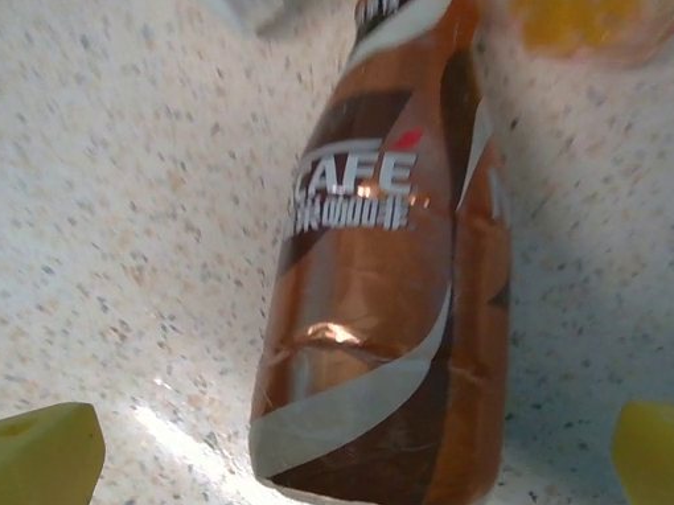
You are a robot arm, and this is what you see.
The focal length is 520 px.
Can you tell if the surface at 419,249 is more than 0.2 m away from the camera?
no
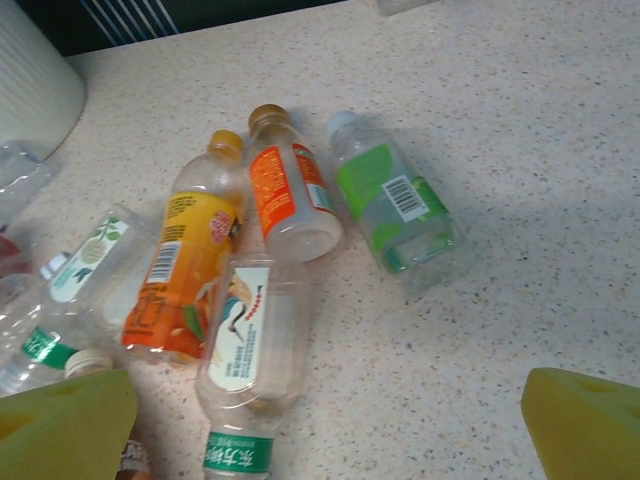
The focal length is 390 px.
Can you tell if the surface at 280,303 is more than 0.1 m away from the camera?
yes
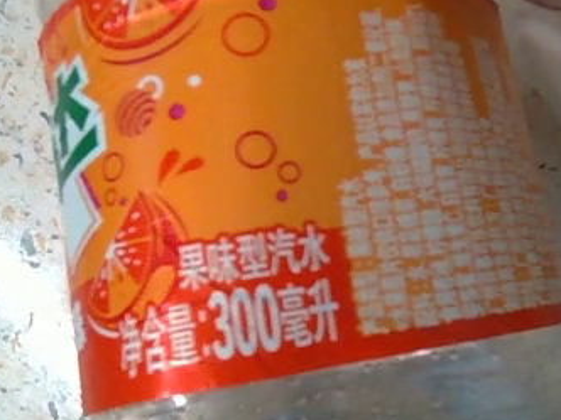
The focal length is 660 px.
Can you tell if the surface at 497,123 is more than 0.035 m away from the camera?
yes
